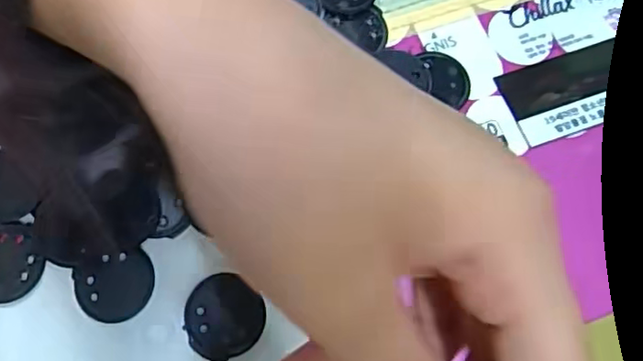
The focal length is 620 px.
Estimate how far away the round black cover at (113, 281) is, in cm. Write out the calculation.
Endpoints: (75, 297), (155, 278)
True size ~ 3.1 cm
Size in the image = sqrt((155 - 75)**2 + (297 - 278)**2) = 82 px
Distance = focal length * true size / size in the image = 620 * 3.1 / 82 = 23.4 cm
